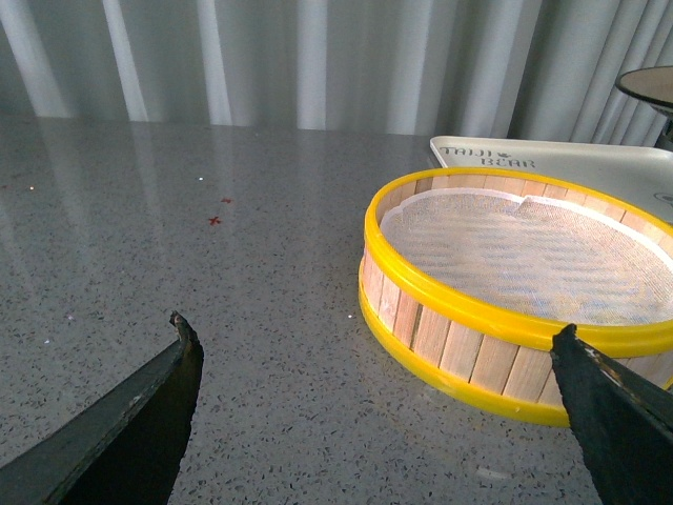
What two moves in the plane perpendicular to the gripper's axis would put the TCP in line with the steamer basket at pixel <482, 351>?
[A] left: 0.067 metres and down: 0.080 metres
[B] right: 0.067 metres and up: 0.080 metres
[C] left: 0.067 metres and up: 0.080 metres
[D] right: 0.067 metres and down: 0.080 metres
D

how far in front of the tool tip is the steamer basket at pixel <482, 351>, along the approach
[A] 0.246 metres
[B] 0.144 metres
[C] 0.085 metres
C

